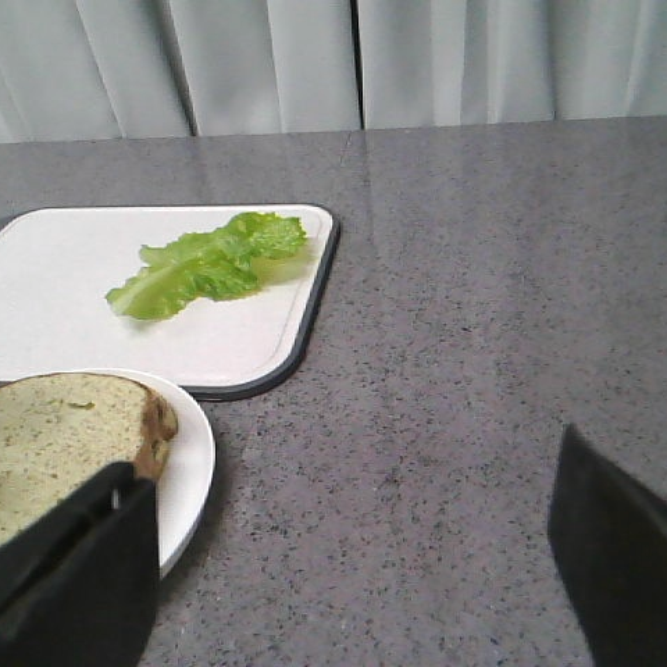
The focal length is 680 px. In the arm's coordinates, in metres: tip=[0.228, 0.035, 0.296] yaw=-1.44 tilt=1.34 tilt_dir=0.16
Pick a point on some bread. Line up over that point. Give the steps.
Bread: at (36, 438)
Where the gripper would land: below the image
Error right in the image ≈ -0.174 m
Error up in the image ≈ 0.175 m
Image right, in the arm's axes = (cos(yaw), sin(yaw)) = (cos(-1.44), sin(-1.44)) = (0.130, -0.991)
Image up, in the arm's axes = (-sin(yaw), cos(yaw)) = (0.991, 0.130)
Move = error right * image right + error up * image up = -0.174 * (0.130, -0.991) + 0.175 * (0.991, 0.130) = (0.151, 0.195) m
Goal = tip + move = (0.228, 0.035) + (0.151, 0.195) = (0.379, 0.230) m
Distance to move = sqrt(0.151^2 + 0.195^2) = 0.247 m
Lined up before moving (within 0.02 m)? 0.247 >= 0.02, so no
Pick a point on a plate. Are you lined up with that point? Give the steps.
Plate: at (184, 485)
Where the gripper would land: below the image
Error right in the image ≈ -0.105 m
Error up in the image ≈ 0.163 m
Image right, in the arm's axes = (cos(yaw), sin(yaw)) = (cos(-1.44), sin(-1.44)) = (0.130, -0.991)
Image up, in the arm's axes = (-sin(yaw), cos(yaw)) = (0.991, 0.130)
Move = error right * image right + error up * image up = -0.105 * (0.130, -0.991) + 0.163 * (0.991, 0.130) = (0.148, 0.125) m
Goal = tip + move = (0.228, 0.035) + (0.148, 0.125) = (0.376, 0.160) m
Distance to move = sqrt(0.148^2 + 0.125^2) = 0.194 m
Lined up (within 0.02 m)? 0.194 >= 0.02, so no
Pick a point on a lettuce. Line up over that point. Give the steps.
Lettuce: at (199, 264)
Where the gripper would land: below the image
Error right in the image ≈ -0.127 m
Error up in the image ≈ 0.367 m
Image right, in the arm's axes = (cos(yaw), sin(yaw)) = (cos(-1.44), sin(-1.44)) = (0.130, -0.991)
Image up, in the arm's axes = (-sin(yaw), cos(yaw)) = (0.991, 0.130)
Move = error right * image right + error up * image up = -0.127 * (0.130, -0.991) + 0.367 * (0.991, 0.130) = (0.347, 0.174) m
Goal = tip + move = (0.228, 0.035) + (0.347, 0.174) = (0.575, 0.209) m
Distance to move = sqrt(0.347^2 + 0.174^2) = 0.388 m
Lined up before moving (within 0.02 m)? 0.388 >= 0.02, so no
